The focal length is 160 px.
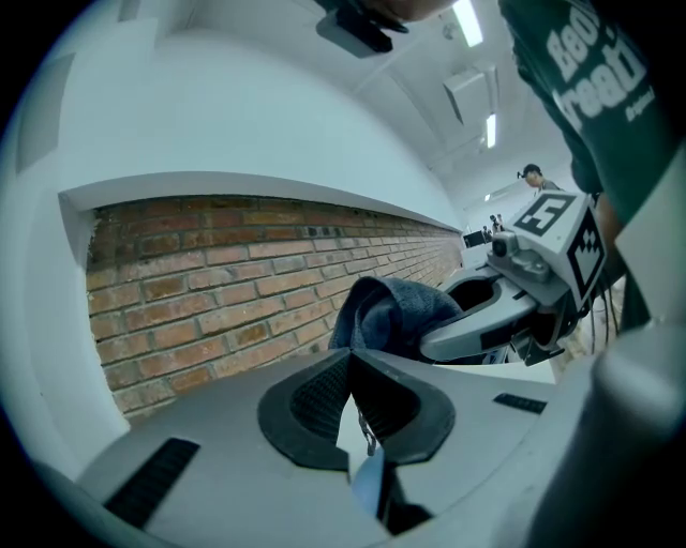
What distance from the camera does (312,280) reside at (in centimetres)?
59.3

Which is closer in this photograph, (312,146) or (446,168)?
(312,146)

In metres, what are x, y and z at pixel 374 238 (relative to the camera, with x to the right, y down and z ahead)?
(0.173, -0.206, 0.963)

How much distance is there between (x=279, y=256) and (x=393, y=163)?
1.32 m

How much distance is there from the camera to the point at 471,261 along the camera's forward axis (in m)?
1.70

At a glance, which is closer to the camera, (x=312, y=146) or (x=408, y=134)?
(x=312, y=146)

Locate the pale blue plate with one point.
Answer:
[367,484]

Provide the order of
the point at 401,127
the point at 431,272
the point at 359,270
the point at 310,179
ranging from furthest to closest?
the point at 401,127 → the point at 431,272 → the point at 359,270 → the point at 310,179

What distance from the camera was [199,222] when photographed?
37.3 centimetres

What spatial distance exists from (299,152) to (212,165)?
326 millimetres

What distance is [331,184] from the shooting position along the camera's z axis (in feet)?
1.94

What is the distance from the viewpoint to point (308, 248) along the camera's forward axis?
2.032ft

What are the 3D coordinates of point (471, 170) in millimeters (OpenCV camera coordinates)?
(3598, -2929, 3506)

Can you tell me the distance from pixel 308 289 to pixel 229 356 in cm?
32.8

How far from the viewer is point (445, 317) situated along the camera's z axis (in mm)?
123

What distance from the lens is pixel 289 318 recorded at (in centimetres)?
49.7

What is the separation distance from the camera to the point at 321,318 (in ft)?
1.89

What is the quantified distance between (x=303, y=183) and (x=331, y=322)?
20.44 inches
